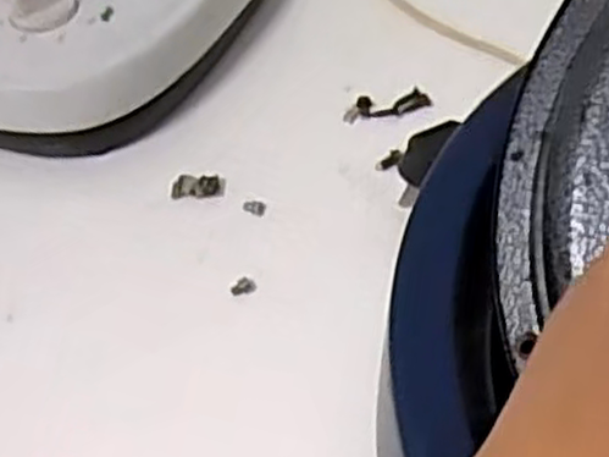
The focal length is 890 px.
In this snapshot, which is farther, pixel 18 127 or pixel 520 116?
pixel 18 127

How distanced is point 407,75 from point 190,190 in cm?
12.1

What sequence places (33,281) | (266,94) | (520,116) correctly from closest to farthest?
(520,116) < (33,281) < (266,94)

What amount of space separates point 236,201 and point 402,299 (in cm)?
14.6

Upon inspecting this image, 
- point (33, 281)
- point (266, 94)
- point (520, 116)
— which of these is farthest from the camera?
point (266, 94)

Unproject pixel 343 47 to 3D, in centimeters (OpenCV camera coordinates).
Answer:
(1.8, -8.8, 44.0)

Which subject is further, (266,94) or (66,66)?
(266,94)

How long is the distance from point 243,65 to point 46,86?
0.343ft

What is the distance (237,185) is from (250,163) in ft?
0.04

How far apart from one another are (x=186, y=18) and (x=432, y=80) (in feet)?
0.39

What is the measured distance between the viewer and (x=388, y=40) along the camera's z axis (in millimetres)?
443

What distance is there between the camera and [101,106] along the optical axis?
36.6cm

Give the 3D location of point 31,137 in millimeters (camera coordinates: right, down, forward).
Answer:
(-116, -38, 371)

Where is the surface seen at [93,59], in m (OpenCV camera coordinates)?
(-0.088, -0.070, 0.369)

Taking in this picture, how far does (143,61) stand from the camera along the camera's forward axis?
0.38m

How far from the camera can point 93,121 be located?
367mm

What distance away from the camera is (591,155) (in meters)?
0.25

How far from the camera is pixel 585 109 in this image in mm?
251

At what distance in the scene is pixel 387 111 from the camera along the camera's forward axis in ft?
1.35

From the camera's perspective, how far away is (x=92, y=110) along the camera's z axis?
0.36 meters

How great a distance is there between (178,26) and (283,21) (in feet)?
0.26

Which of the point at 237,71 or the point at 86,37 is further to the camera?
the point at 237,71

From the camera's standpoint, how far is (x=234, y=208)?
14.86 inches
